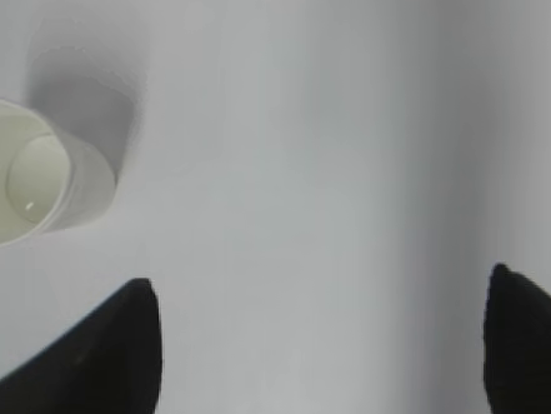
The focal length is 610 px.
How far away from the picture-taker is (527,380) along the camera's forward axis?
0.098m

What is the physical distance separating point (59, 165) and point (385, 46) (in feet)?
0.681

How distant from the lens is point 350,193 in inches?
14.52

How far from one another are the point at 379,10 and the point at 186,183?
0.158 metres

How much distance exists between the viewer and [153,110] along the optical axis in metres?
0.382

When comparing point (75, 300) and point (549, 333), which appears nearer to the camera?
point (549, 333)

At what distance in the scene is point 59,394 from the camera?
0.082 meters

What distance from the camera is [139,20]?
0.383 metres

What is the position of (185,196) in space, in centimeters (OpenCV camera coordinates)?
(-5.4, -0.6, 37.9)

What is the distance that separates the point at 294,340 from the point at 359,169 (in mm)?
110

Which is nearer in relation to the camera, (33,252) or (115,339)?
(115,339)

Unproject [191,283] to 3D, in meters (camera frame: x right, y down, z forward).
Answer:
(-0.050, 0.046, 0.378)

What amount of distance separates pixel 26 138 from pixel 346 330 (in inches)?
8.61

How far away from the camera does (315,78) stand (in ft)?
1.220

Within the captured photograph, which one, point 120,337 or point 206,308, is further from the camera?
point 206,308

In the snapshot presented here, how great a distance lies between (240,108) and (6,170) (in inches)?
5.47

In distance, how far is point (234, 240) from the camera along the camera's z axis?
376 millimetres

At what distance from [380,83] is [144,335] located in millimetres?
288

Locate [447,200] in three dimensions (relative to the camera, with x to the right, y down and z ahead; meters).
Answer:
(0.104, -0.004, 0.362)

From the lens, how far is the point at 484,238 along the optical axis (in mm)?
360

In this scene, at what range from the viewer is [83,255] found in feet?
1.265
